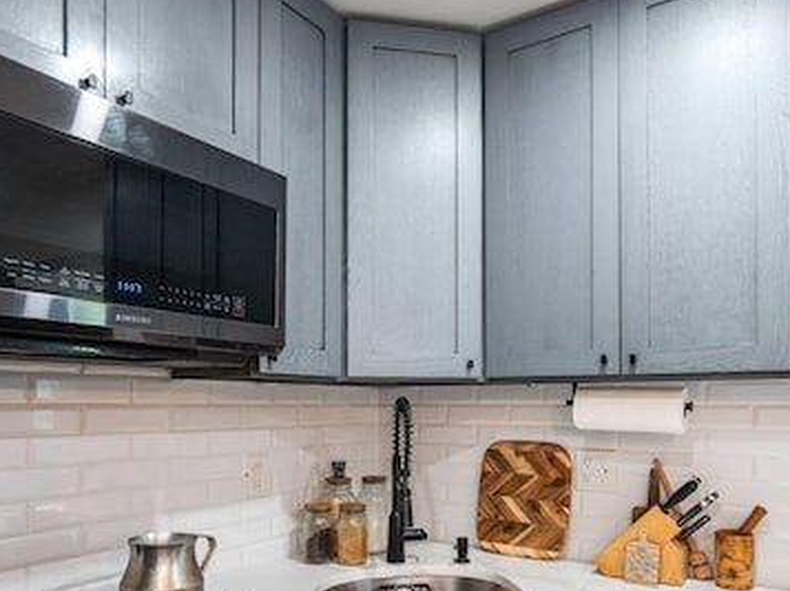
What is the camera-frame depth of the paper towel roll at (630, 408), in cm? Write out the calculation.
Opposite edges: (570, 409), (690, 411)
Real span parallel to the image plane ≈ 34.2 cm
Span in pixels = √((690 − 570)² + (411 − 409)²) = 120 px
Focal length ≈ 650 px
Depth = focal length × real span ÷ span in pixels = 650 × 34.2 ÷ 120 = 185.3 cm
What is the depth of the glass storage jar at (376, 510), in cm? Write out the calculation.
Opposite edges: (373, 474), (375, 556)
Real span parallel to the image plane ≈ 26.7 cm
Span in pixels = √((375 − 373)² + (556 − 474)²) = 82 px
Depth = focal length × real span ÷ span in pixels = 650 × 26.7 ÷ 82 = 211.6 cm
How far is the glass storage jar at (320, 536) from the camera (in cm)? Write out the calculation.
Opposite edges: (319, 499), (318, 564)
Real span parallel to the image plane ≈ 19.6 cm
Span in pixels = √((319 − 318)² + (564 − 499)²) = 65 px
Depth = focal length × real span ÷ span in pixels = 650 × 19.6 ÷ 65 = 196.0 cm
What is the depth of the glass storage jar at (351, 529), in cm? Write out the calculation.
Opposite edges: (351, 501), (351, 565)
Real span parallel to the image plane ≈ 19.6 cm
Span in pixels = 565 − 501 = 64 px
Depth = focal length × real span ÷ span in pixels = 650 × 19.6 ÷ 64 = 199.1 cm
